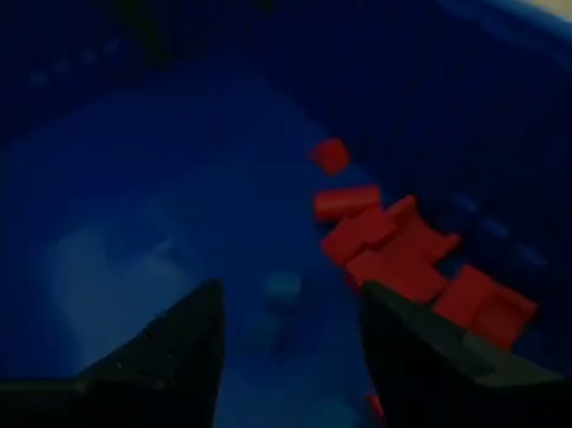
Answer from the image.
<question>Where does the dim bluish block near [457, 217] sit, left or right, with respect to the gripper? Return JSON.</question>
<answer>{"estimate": "right"}</answer>
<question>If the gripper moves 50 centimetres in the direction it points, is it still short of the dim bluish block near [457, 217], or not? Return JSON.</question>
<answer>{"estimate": false}</answer>
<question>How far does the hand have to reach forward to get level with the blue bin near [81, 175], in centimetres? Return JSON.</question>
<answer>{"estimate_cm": 35.0}</answer>
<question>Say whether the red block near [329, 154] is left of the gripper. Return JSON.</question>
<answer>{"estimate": false}</answer>
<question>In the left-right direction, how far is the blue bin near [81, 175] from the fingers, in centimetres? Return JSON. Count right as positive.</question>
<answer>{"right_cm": -20.0}</answer>
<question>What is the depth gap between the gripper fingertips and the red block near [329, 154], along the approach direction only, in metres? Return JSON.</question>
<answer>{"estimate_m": 0.337}</answer>
